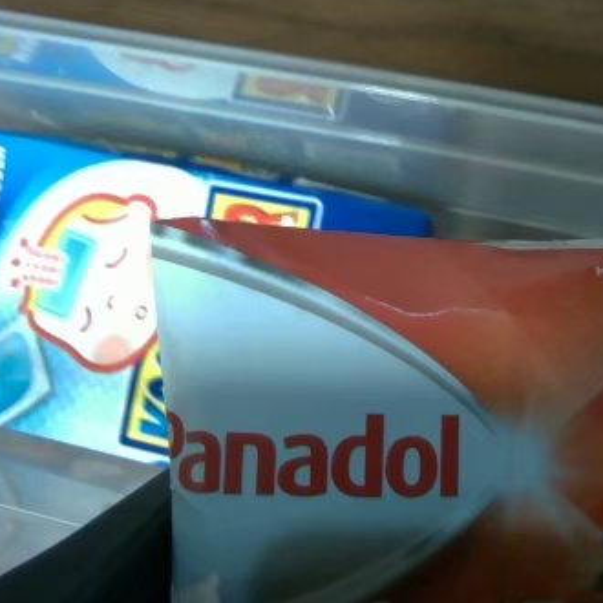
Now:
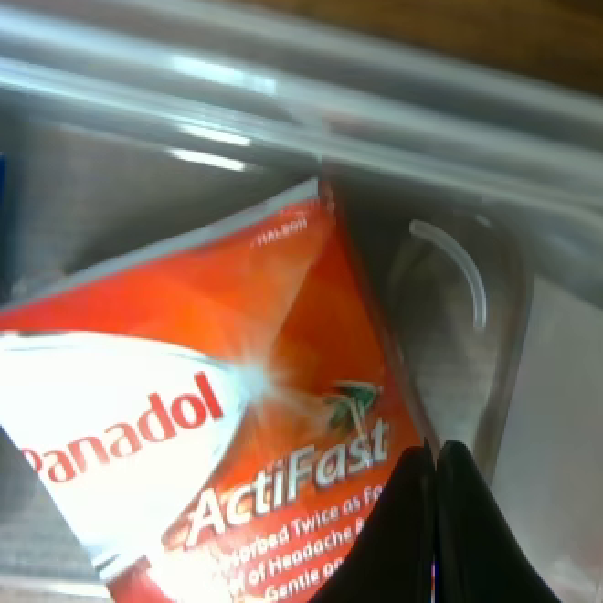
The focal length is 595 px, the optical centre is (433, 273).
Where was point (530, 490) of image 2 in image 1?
out of view
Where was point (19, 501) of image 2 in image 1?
hidden
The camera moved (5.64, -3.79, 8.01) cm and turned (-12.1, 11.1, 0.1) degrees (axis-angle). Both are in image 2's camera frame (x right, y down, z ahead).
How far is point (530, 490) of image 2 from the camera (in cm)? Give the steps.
In image 1: out of view, so can't triangulate
Estimated depth ≈ 15.7 cm
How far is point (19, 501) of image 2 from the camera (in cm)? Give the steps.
In image 1: hidden, so can't triangulate
Estimated depth ≈ 14.1 cm
